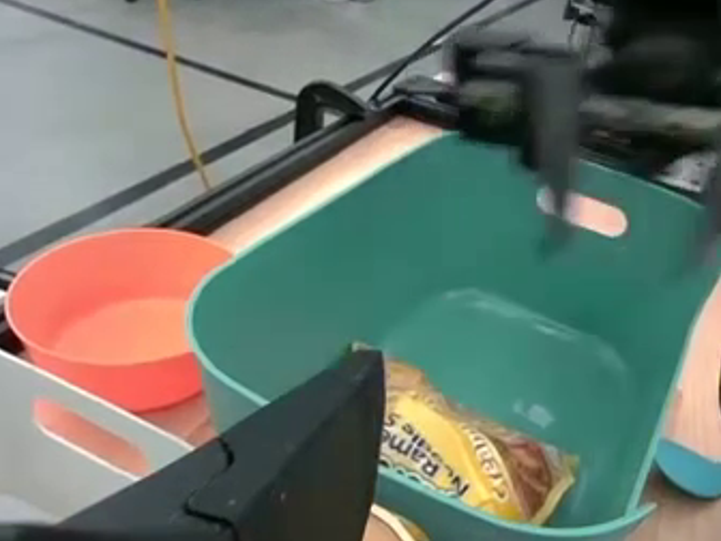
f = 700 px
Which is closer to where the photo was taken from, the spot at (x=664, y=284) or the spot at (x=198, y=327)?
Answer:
spot at (x=198, y=327)
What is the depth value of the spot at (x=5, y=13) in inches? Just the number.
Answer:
131.2
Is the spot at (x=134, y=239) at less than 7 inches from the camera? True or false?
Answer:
False
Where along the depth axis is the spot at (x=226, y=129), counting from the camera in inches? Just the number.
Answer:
103.6
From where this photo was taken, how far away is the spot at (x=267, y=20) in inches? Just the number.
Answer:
146.0
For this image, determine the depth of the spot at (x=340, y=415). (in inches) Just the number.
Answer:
3.4
